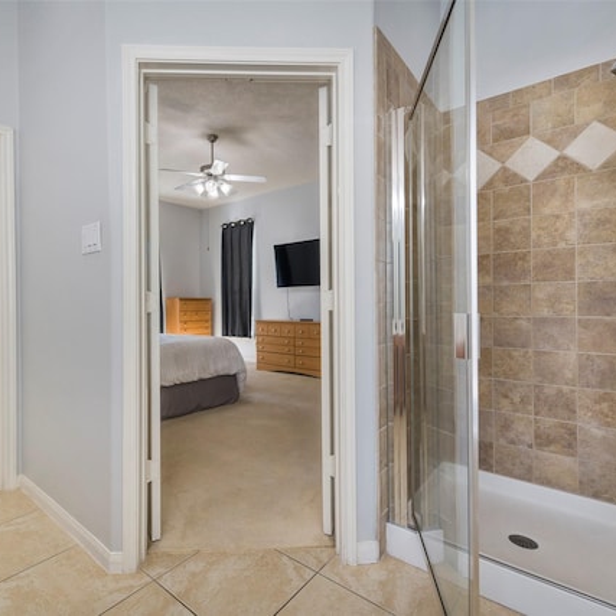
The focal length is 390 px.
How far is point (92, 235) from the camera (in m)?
1.58
